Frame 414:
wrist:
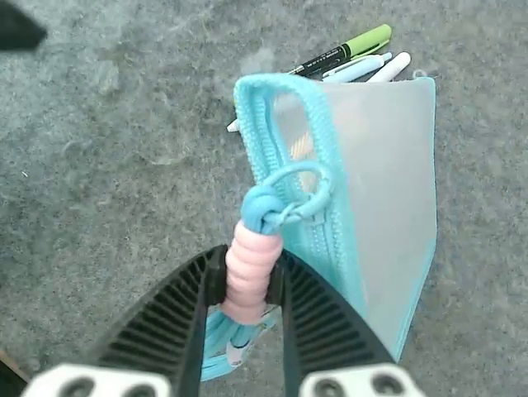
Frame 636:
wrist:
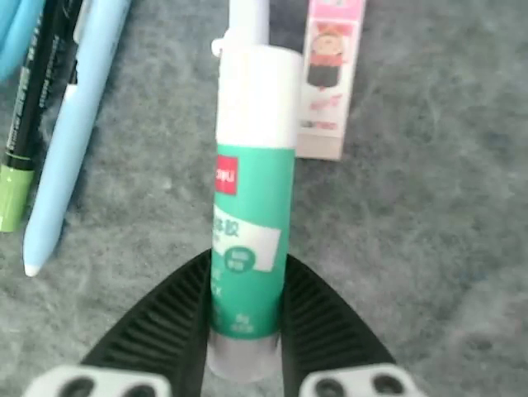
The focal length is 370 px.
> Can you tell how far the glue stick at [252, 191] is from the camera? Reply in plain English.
It's 9.8 cm away.
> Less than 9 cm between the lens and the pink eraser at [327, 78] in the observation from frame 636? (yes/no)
no
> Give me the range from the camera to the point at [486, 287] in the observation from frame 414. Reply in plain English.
About 30.5 cm from the camera.
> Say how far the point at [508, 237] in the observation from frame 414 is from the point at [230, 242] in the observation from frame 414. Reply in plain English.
~23.1 cm
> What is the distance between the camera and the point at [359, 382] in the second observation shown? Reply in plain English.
Depth: 7.7 cm.
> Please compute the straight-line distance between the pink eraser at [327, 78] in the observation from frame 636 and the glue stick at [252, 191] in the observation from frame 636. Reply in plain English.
My estimate is 4.7 cm.
